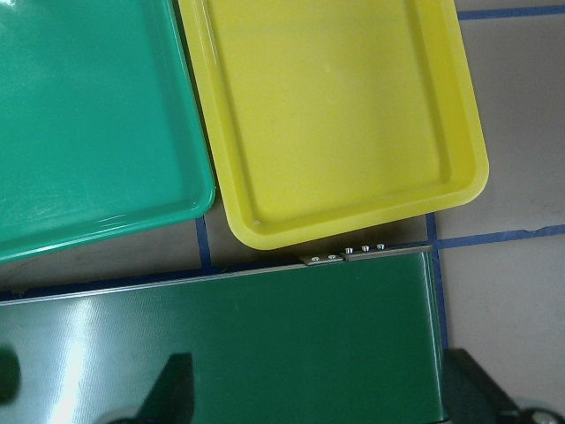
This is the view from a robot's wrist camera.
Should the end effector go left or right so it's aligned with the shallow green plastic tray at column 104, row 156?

Confirmed: left.

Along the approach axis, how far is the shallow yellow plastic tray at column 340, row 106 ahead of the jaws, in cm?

It's 27.9 cm.

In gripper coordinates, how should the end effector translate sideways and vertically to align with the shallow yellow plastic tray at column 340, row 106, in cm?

Move 4.5 cm to the right and 13.6 cm up.

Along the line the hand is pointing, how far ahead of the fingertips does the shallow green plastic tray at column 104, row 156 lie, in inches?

Roughly 10.0 in ahead of the tips.

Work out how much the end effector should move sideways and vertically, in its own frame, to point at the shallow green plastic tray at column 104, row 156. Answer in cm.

Aligning the claw with the shallow green plastic tray at column 104, row 156 in the gripper's frame takes 18.9 cm to the left and 8.5 cm up.

